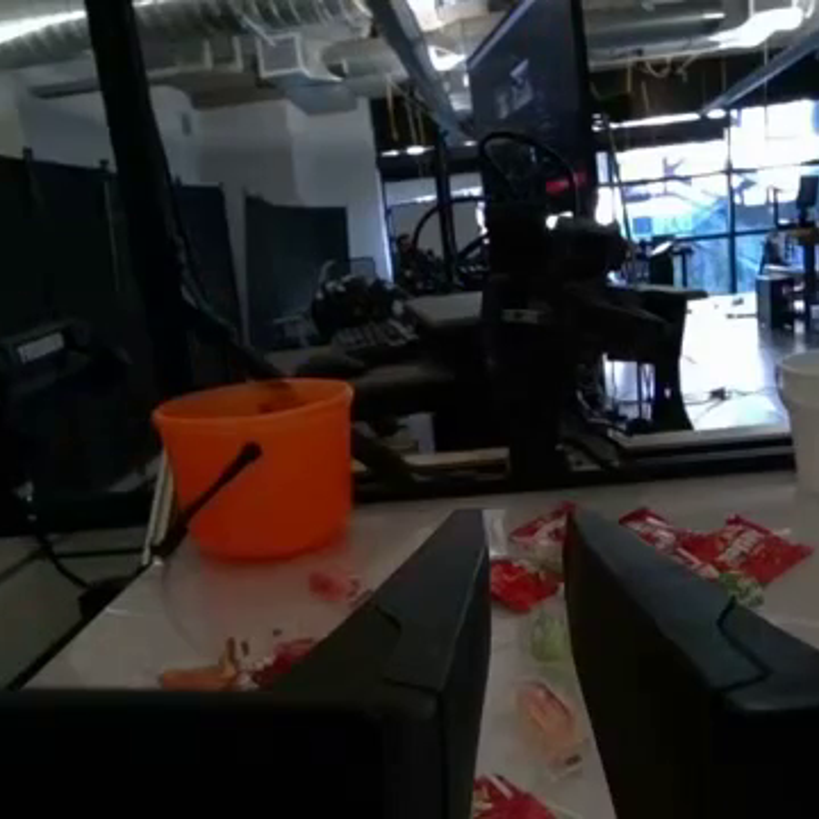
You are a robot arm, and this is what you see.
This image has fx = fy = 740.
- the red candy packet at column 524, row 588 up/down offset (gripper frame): Down: 0.25 m.
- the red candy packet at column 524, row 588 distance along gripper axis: 0.36 m.
